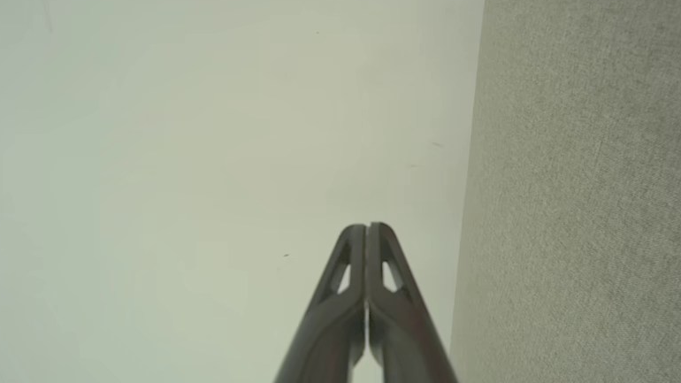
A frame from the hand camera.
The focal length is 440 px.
For the surface at (605, 105) and the surface at (673, 137), how much farther from the camera is the first (centimeters)? -> Around 4 centimeters.
Depth of the surface at (645, 120) from the viewer (centimeters)? -> Around 18 centimeters.
So how far away from us is the surface at (669, 10) in this picture (centimeters)? -> Around 17 centimeters.
What's the camera depth reading for the surface at (620, 53) (centimeters)? -> Around 20 centimeters.
I'd like the distance from the camera to the surface at (585, 233). Measure in centimeters. -> Around 23 centimeters.
Estimate the camera's range to the surface at (638, 377). Measure in centimeters. -> Around 18 centimeters.
How far would I have to move to get from the surface at (645, 120) to the surface at (638, 377) in a straight line (centimeters)? -> Around 12 centimeters.
